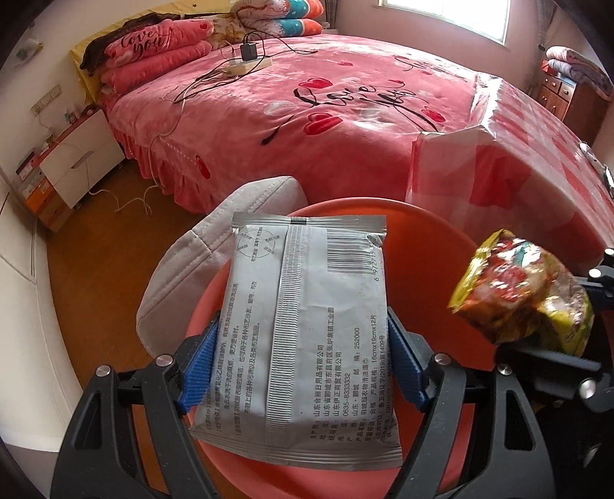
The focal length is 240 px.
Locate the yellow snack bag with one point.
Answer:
(521,296)

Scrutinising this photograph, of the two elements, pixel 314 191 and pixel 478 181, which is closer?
pixel 478 181

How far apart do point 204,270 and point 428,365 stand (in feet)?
0.613

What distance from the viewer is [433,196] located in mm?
192

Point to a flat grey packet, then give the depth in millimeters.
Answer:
(307,329), 94 millimeters

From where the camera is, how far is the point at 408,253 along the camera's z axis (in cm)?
18.3

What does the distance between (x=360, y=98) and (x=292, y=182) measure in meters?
0.236

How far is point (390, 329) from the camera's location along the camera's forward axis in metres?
0.096

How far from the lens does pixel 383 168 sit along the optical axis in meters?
0.245

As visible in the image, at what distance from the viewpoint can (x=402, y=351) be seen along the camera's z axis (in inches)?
3.21

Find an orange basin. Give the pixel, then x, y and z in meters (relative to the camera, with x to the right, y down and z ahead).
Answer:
[434, 276], at (0.111, 0.022, 0.177)

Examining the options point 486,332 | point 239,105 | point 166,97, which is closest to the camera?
point 486,332

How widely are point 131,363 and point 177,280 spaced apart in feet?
2.152

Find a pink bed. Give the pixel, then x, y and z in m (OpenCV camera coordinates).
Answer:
[345, 99], at (0.074, -0.266, 0.348)

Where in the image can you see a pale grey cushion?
(200, 261)

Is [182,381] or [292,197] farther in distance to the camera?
[292,197]

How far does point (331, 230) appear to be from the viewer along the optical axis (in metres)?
0.127

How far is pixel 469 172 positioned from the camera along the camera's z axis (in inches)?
6.14

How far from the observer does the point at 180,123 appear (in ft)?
1.434

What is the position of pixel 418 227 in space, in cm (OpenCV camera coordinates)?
(9.0, -1.9, 16.8)

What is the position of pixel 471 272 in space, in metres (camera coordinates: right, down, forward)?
(0.072, 0.009, 0.082)

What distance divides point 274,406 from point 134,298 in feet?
2.688
